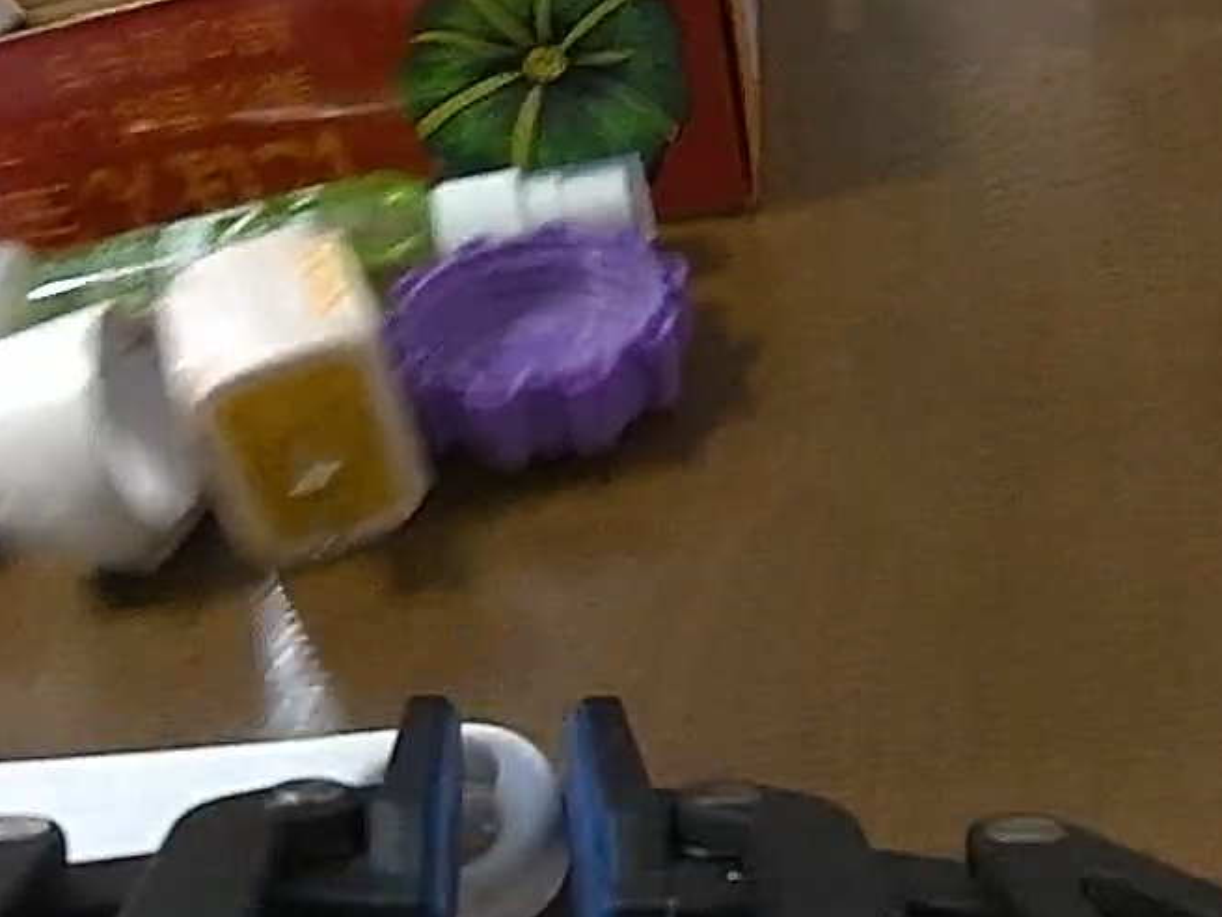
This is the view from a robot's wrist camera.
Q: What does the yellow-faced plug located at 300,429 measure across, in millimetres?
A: 33 millimetres
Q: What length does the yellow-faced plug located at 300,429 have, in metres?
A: 0.057 metres
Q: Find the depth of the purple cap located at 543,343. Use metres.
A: 0.230 metres
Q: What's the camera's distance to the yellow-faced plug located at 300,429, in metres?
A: 0.215 metres
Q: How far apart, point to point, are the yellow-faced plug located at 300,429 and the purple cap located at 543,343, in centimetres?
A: 4.3 centimetres
